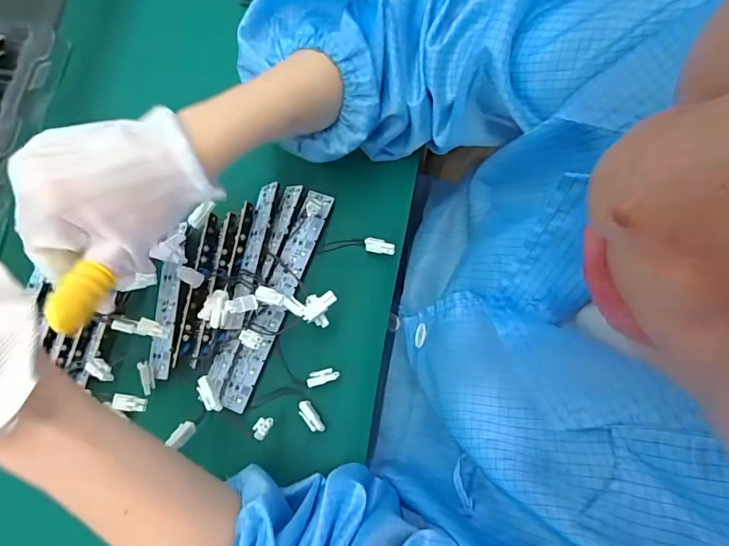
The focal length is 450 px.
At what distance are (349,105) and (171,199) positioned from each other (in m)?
0.152

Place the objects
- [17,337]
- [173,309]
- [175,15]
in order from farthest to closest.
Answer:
[175,15], [173,309], [17,337]

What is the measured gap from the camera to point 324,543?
0.852 ft

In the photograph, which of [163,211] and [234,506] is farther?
[234,506]

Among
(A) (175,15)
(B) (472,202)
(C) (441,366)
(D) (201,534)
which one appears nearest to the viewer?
(D) (201,534)

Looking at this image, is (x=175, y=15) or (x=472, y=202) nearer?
(x=472, y=202)

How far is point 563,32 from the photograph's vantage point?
11.00 inches

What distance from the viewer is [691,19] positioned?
0.224 metres

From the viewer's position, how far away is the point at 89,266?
216 millimetres

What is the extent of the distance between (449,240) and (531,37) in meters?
0.213

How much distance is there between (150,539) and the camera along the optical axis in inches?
9.54

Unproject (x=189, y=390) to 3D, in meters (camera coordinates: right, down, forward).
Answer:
(-0.136, 0.091, 0.344)

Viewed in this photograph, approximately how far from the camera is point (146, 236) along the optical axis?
0.764ft

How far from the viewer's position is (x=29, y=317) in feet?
0.722

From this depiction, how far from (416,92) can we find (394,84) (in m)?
0.018

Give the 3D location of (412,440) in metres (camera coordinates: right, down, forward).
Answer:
(0.041, 0.147, 0.401)

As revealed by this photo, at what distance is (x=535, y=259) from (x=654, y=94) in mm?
100

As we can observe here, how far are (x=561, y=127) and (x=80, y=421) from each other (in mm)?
317

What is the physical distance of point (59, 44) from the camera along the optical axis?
15.87 inches

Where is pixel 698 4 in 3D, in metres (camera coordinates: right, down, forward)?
(0.159, -0.128, 0.226)

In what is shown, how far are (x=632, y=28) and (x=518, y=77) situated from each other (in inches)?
2.68

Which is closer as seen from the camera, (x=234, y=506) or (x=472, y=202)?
(x=234, y=506)

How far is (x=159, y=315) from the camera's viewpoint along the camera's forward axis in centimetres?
36.3
